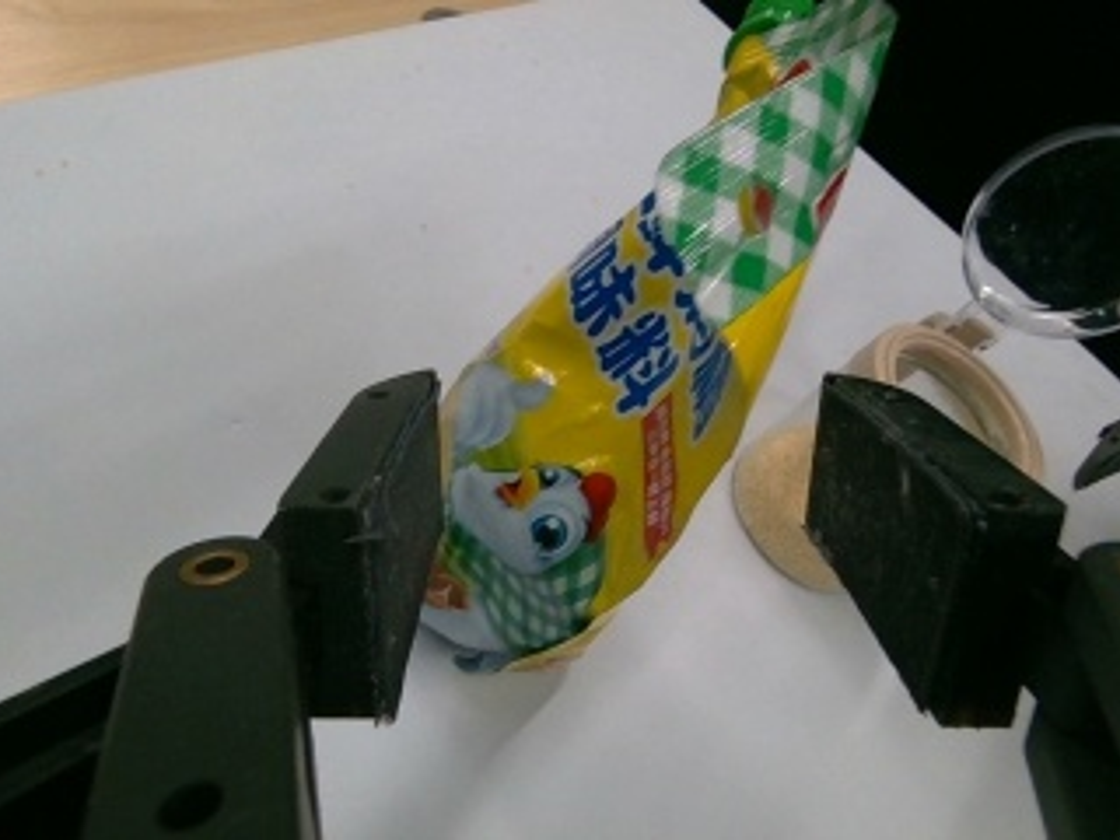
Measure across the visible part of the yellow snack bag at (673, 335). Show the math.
True span ≈ 5.7 cm
Opposite edges: (575, 262), (754, 396)
Span in pixels = √((754 − 575)² + (396 − 262)²) = 224 px
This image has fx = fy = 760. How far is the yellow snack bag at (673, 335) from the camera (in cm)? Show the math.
Depth = focal length × true span ÷ span in pixels = 760 × 5.7 ÷ 224 = 19.3 cm
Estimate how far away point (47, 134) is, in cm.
29.1
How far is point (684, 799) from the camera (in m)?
0.26
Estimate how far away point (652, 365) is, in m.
0.18
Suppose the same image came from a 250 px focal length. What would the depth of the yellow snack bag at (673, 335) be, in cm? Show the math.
Depth = focal length × true span ÷ span in pixels = 250 × 5.7 ÷ 224 = 6.4 cm
